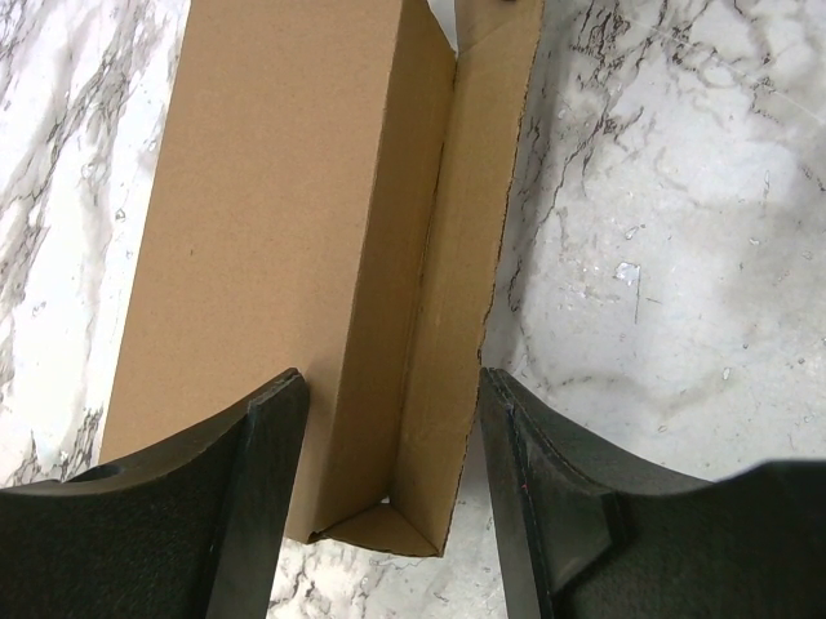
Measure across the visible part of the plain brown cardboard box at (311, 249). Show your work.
True size ≈ 12.6 cm
Opposite edges: (148, 220), (492, 283)
Apparent size = √((492 − 148)² + (283 − 220)²) = 350 px
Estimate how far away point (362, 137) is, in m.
0.15
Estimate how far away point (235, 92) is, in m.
0.18
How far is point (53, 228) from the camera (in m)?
0.29
